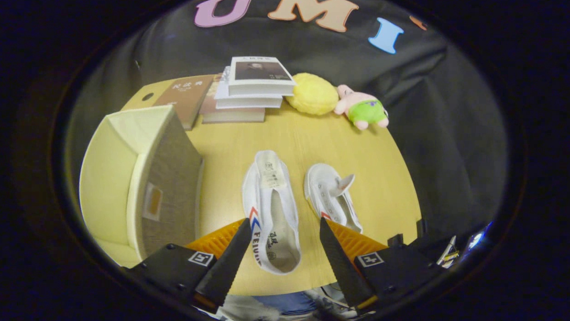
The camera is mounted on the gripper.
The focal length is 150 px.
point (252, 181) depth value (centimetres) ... 23.2
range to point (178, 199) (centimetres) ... 17.0
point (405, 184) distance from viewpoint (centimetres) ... 38.5
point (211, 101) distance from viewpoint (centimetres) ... 33.7
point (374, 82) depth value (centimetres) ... 63.6
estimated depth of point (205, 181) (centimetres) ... 27.3
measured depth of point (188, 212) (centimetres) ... 19.9
